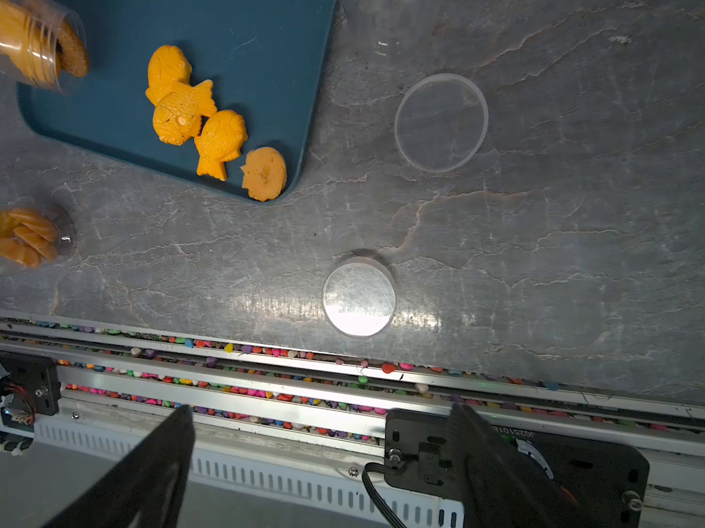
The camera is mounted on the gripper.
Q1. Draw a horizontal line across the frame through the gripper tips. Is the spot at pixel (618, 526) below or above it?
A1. below

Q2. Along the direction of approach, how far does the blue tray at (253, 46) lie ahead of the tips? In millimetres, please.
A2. 234 millimetres

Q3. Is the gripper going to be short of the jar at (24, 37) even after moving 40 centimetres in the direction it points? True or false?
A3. false

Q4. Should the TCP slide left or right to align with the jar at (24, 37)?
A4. left

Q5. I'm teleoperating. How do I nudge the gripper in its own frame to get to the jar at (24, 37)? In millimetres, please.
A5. left by 236 millimetres, then up by 128 millimetres, then forward by 214 millimetres

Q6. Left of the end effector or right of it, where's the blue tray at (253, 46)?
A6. left

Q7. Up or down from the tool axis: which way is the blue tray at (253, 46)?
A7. up

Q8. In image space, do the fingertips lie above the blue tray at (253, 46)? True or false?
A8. false

